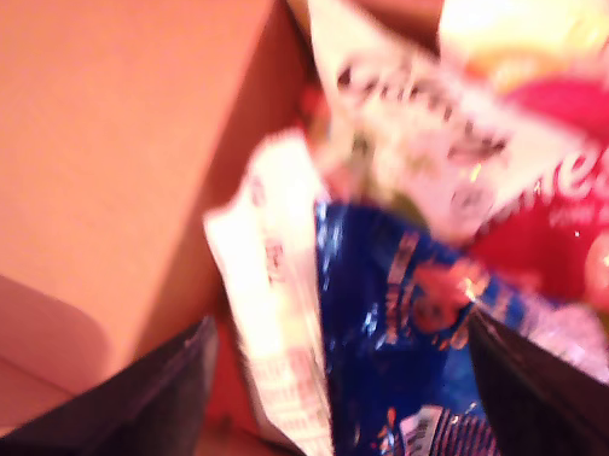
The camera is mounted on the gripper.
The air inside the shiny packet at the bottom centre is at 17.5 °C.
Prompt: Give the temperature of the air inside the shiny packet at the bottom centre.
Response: 17.5 °C

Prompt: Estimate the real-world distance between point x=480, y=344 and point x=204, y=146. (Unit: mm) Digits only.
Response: 162

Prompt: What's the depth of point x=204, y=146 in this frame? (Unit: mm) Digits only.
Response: 246

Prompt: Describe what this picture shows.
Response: A blurry, pink-tinted close-up shows several colourful plastic packets in what looks like a cardboard box, with dark gripper fingers at the lower corners.

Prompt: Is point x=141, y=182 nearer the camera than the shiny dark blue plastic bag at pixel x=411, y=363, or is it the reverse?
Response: shiny dark blue plastic bag at pixel x=411, y=363

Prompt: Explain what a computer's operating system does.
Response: It manages the computer's hardware and lets other programs run.

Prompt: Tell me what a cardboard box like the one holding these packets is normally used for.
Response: Storing or carrying items.

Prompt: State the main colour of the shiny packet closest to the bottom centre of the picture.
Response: It is dark blue.

